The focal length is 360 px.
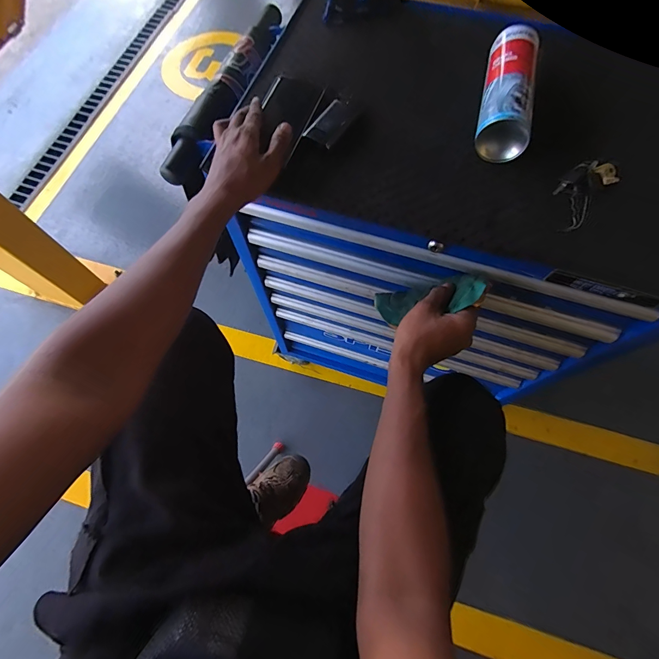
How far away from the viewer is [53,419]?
0.258m

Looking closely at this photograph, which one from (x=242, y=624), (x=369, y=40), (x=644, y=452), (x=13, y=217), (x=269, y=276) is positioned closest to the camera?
(x=242, y=624)

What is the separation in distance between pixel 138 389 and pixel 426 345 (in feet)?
1.054

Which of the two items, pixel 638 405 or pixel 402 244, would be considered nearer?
pixel 402 244

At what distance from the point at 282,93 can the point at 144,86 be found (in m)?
2.318

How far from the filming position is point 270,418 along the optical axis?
1.338 m

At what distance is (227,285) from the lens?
1.551 metres

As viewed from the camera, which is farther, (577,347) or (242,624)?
(577,347)

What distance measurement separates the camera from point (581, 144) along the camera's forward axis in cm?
51.2

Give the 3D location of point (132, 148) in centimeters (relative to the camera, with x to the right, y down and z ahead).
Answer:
(-109.1, -100.0, 200.3)

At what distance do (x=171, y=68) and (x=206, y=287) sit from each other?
1.714 metres

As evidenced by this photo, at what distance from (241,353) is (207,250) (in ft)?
3.453

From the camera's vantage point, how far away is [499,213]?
46.8 cm

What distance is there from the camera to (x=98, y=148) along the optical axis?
1938 millimetres

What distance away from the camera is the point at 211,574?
386mm

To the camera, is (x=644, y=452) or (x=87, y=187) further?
(x=87, y=187)

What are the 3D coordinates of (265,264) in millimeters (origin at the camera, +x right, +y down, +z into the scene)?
(-125, -127, 710)

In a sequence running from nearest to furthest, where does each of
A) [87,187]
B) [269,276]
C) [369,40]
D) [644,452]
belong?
[369,40] < [269,276] < [644,452] < [87,187]

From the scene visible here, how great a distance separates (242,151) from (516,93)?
14.14 inches

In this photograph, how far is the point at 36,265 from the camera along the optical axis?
1766mm

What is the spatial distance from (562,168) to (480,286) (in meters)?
0.206

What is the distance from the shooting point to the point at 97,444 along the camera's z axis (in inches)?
11.29

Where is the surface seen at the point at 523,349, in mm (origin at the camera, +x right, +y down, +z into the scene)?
(368, 38, 689)
